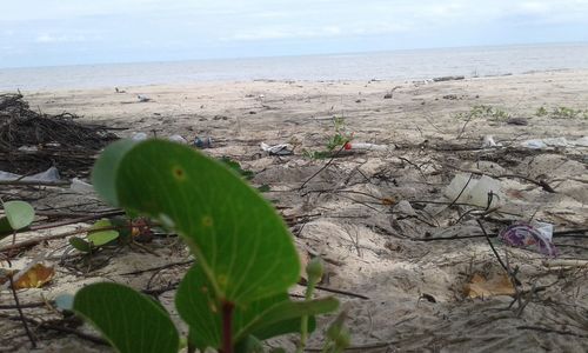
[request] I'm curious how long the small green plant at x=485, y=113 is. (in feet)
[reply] around 0.9 ft
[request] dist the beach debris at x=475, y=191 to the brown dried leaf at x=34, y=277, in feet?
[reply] around 3.9 ft
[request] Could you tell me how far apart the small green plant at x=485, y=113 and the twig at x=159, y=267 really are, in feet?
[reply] around 10.3 ft
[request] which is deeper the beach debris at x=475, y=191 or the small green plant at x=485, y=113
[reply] the small green plant
